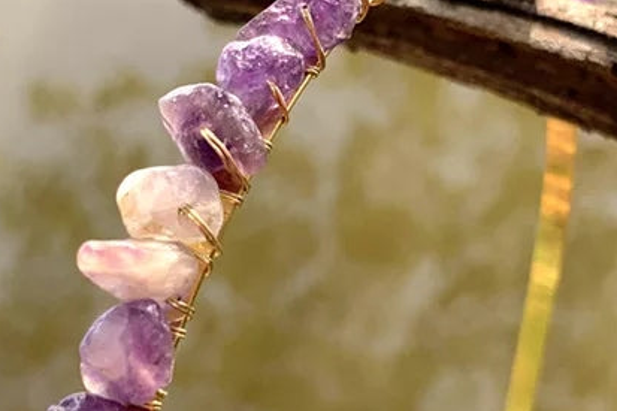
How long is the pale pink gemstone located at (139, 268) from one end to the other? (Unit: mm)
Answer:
15 mm
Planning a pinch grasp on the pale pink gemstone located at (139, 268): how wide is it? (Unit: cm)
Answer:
0.7 cm
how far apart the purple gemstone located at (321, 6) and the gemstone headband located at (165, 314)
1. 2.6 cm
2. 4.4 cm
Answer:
2
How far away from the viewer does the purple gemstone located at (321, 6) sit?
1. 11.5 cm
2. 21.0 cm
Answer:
2
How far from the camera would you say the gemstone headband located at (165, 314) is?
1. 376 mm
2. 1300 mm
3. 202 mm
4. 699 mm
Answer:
3
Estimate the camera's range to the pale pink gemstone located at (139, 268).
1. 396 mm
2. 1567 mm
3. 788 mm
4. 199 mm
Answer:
4
